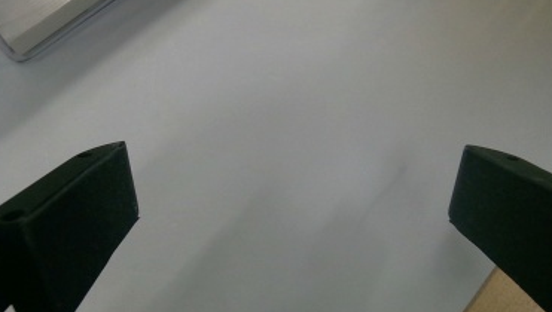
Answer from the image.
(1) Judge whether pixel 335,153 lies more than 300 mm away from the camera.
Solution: nope
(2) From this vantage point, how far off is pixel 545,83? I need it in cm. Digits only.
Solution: 14.3
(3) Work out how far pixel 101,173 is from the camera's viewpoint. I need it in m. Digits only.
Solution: 0.076
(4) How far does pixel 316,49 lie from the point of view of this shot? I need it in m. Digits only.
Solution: 0.168
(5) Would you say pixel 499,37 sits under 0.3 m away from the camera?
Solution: yep
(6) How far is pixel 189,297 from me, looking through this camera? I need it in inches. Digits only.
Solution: 4.7
